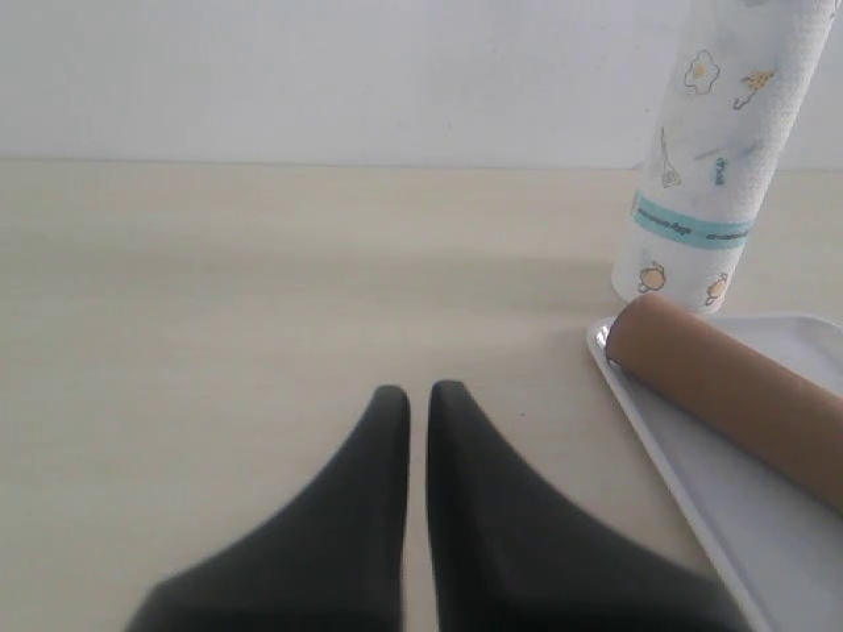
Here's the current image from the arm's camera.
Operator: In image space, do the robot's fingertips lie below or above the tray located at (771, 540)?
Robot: above
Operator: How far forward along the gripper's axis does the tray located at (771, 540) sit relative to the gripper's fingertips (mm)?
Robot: about 144 millimetres
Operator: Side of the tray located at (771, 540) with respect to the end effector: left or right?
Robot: right
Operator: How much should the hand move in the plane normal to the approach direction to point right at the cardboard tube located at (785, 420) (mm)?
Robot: right by 182 millimetres; down by 107 millimetres
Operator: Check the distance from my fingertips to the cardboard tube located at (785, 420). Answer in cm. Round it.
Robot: about 28 centimetres
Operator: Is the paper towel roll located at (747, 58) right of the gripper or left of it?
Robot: right
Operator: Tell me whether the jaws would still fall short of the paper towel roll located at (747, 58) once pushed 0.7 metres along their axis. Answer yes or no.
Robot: no
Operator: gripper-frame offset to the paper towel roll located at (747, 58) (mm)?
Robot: right by 189 millimetres; up by 62 millimetres; forward by 302 millimetres
